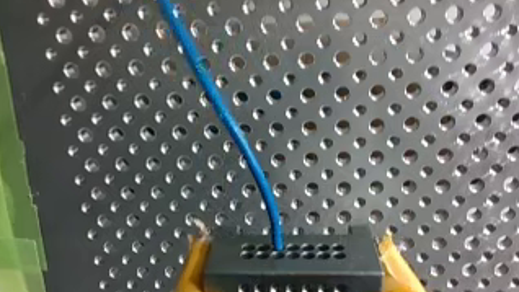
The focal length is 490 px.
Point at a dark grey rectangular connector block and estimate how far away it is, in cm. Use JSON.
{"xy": [325, 273], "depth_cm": 11.2}
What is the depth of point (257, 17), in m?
0.274
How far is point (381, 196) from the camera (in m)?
0.309
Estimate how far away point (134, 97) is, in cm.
29.7
